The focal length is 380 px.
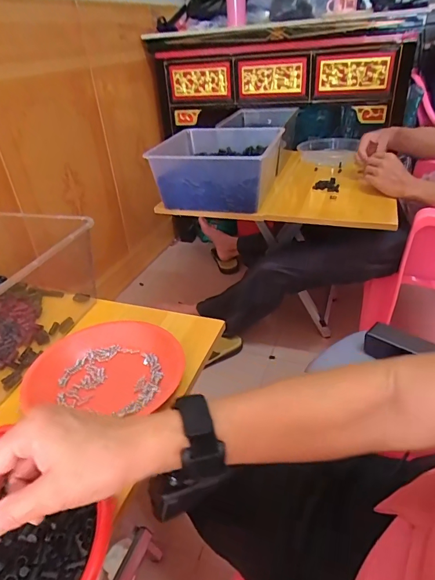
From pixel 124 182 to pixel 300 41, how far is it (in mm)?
815

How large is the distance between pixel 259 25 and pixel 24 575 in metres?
1.570

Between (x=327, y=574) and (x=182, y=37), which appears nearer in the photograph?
(x=327, y=574)

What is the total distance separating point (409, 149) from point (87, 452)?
1.239 meters

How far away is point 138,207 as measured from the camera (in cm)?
161.0

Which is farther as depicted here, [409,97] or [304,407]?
[409,97]

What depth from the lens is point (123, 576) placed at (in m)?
0.736

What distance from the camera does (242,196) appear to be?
91.5 cm

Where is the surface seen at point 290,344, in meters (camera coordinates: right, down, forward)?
(0.301, 0.225, 1.584)

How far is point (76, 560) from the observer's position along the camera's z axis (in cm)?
31.2

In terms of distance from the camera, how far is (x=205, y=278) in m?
1.706

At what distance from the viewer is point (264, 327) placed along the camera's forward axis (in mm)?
1601

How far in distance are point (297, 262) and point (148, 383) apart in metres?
0.647

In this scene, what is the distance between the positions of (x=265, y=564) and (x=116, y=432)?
0.318 metres

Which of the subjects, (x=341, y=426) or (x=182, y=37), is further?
(x=182, y=37)

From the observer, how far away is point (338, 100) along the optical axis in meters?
1.474

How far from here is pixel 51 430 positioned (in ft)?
0.855

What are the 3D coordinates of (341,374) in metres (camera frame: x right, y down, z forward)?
(0.105, 0.072, 0.323)

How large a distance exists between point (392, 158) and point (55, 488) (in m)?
1.026

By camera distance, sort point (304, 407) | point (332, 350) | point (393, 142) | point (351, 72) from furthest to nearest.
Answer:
point (351, 72) → point (393, 142) → point (332, 350) → point (304, 407)

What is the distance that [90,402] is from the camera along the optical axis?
0.465 metres

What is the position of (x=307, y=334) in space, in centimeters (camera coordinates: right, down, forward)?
(36.1, 18.0, 153.1)

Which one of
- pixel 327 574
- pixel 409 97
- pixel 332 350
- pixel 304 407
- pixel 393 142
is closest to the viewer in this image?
pixel 304 407
